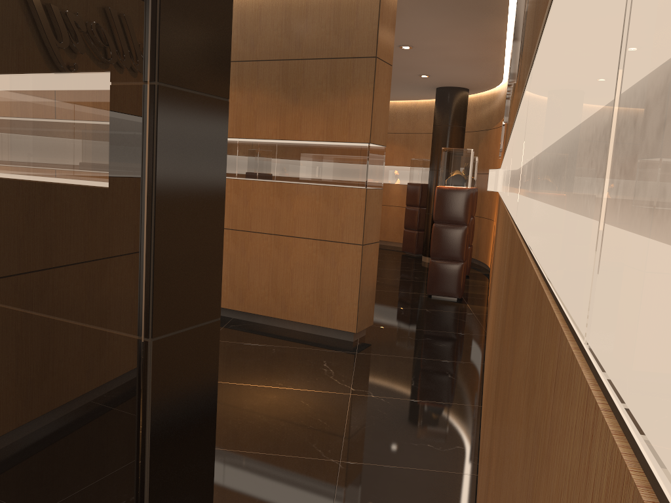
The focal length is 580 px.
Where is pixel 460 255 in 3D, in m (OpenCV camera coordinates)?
(1.64, 0.06, 7.65)

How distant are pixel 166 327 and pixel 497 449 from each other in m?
1.30

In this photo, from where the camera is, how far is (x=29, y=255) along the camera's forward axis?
4.90ft

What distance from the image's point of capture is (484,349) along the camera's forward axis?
5530 millimetres

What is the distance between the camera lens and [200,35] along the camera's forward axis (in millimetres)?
2081

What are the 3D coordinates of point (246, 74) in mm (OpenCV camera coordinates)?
(-876, -1729, 5691)

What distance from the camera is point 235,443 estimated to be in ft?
10.9

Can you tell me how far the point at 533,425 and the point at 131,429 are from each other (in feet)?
5.83

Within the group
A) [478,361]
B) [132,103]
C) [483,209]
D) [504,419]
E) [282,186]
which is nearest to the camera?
[504,419]

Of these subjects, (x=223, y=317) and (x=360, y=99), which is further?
(x=223, y=317)

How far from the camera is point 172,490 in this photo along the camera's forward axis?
2.23m

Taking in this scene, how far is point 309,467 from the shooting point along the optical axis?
308 centimetres

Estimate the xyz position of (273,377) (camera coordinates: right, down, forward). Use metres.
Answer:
(-0.47, 0.96, 4.40)

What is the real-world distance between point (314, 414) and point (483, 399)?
3.57 feet

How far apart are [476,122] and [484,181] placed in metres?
1.30

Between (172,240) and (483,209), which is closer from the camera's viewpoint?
(172,240)

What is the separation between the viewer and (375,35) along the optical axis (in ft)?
16.7

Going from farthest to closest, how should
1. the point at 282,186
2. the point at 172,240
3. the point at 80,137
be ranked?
the point at 282,186
the point at 172,240
the point at 80,137

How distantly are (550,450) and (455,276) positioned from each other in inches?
292

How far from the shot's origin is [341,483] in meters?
2.95

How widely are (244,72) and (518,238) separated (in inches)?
196

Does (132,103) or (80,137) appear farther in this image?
(132,103)

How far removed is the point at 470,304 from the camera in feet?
24.7
